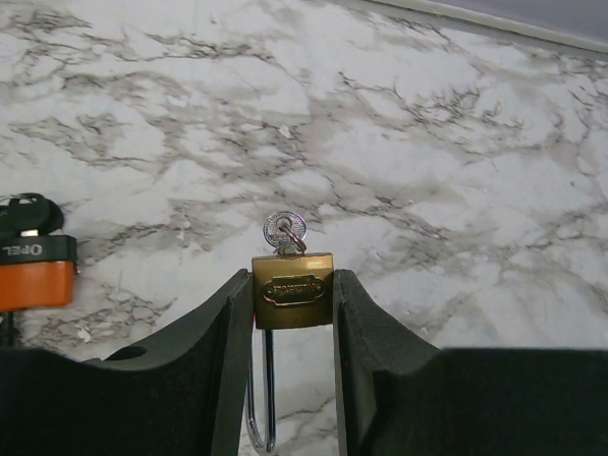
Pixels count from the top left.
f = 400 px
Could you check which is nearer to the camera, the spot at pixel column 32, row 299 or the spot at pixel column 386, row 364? spot at pixel column 386, row 364
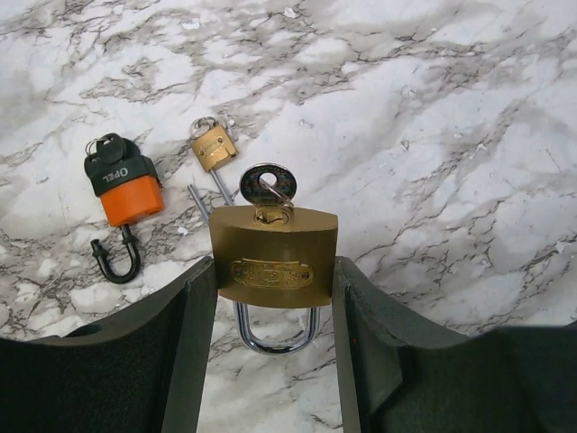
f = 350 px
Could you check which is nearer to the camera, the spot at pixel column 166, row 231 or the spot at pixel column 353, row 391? spot at pixel column 353, row 391
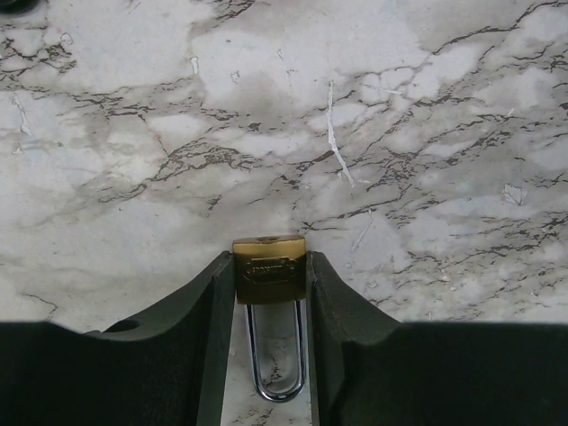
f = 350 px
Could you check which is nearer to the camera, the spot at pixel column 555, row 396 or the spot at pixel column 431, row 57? spot at pixel column 555, row 396
